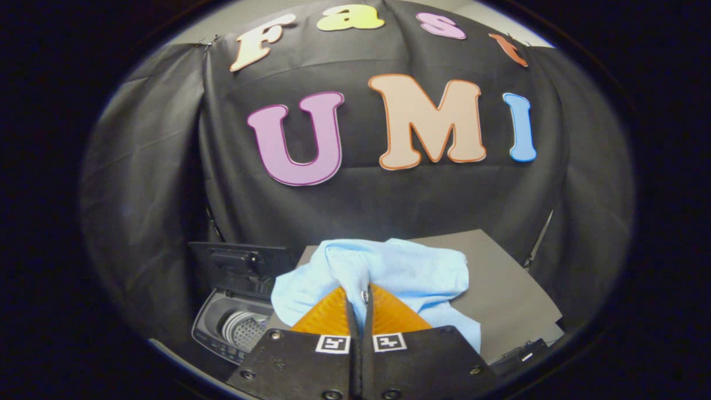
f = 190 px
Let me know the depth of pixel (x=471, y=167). I'd estimate 47.9 centimetres.
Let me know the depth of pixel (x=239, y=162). I'd estimate 54.3 centimetres.
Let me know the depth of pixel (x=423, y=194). I'd estimate 52.3 centimetres.
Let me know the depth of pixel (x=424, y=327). I'd estimate 7.2 centimetres.
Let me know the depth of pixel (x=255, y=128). I'd estimate 48.8 centimetres.
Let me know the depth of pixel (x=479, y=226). I'd estimate 54.2 centimetres.
